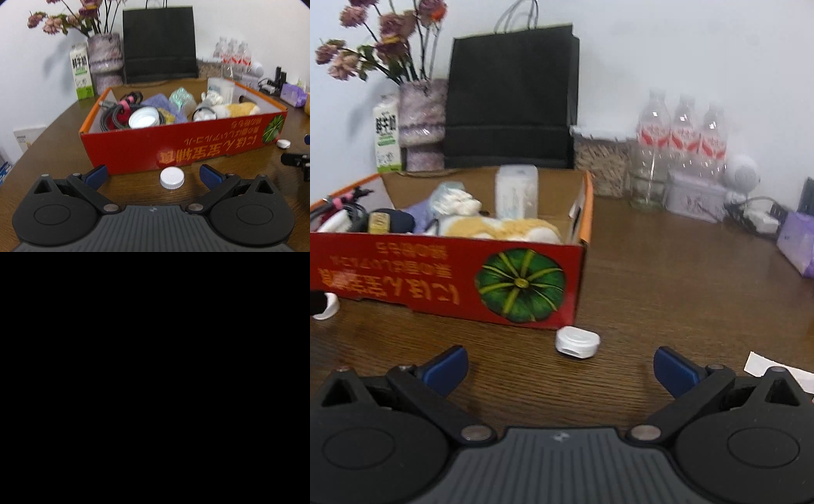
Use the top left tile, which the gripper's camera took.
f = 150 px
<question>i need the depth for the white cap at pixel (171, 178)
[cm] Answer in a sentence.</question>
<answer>The z-distance from the camera to the white cap at pixel (171, 178) is 16.5 cm.</answer>
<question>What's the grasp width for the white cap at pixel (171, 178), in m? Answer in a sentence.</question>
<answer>The white cap at pixel (171, 178) is approximately 0.030 m in width.</answer>
